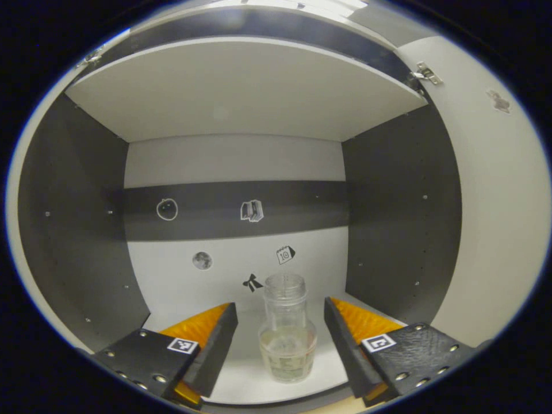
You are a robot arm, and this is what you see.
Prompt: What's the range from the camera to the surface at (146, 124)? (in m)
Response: The surface at (146, 124) appears at a camera distance of 0.245 meters.

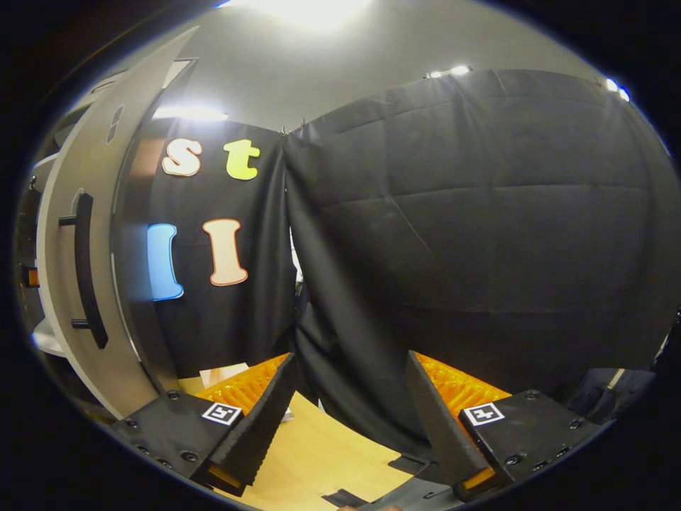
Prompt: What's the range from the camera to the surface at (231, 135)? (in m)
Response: The surface at (231, 135) appears at a camera distance of 0.918 meters.

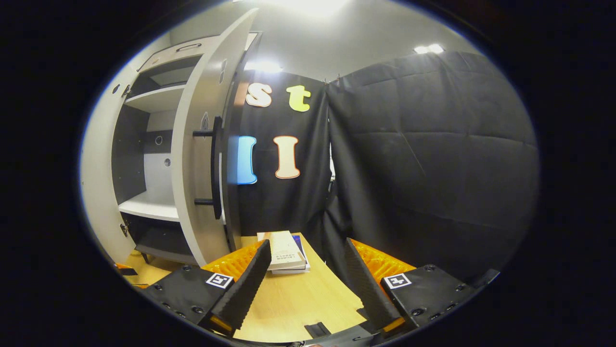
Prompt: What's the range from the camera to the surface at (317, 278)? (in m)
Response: The surface at (317, 278) appears at a camera distance of 0.491 meters.

